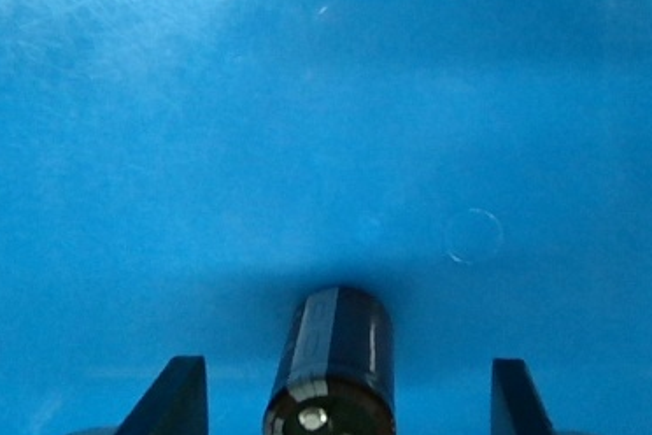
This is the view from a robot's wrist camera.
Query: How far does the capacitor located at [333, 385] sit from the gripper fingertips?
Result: 1.5 cm
